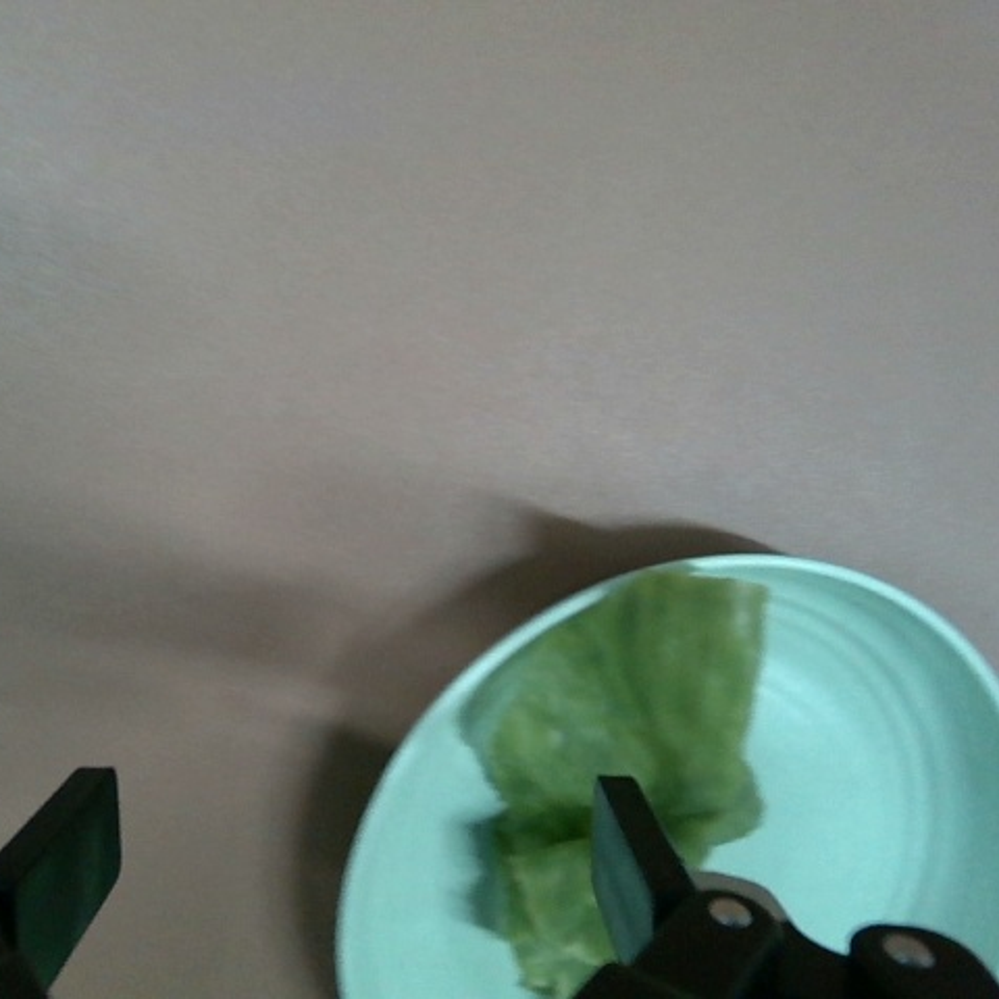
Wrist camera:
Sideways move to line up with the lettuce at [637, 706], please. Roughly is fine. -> Right: 6cm.
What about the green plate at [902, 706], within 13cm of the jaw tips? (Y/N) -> N.
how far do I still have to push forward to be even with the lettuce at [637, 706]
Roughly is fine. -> 3cm.
